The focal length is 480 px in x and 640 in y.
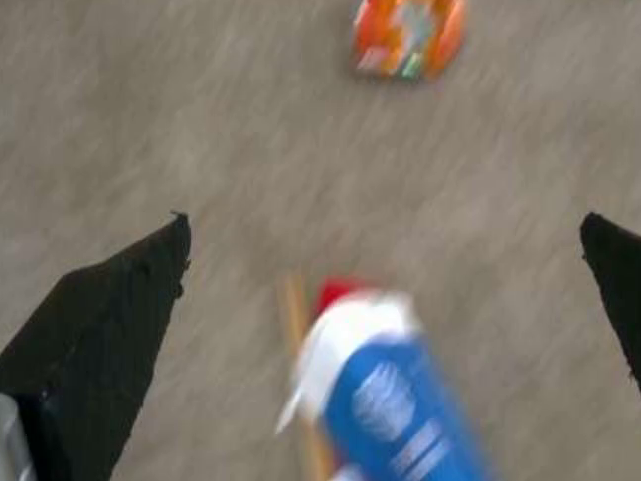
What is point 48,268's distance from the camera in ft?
1.201

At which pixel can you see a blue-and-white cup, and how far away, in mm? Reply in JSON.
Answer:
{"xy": [404, 428], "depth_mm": 253}

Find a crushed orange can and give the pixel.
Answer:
[410, 18]

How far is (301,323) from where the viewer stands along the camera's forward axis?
33.1cm

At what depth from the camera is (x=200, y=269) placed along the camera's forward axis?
35.5cm

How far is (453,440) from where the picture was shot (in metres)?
0.254

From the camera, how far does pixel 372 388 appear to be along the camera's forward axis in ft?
0.854

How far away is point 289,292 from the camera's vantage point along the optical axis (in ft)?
1.118
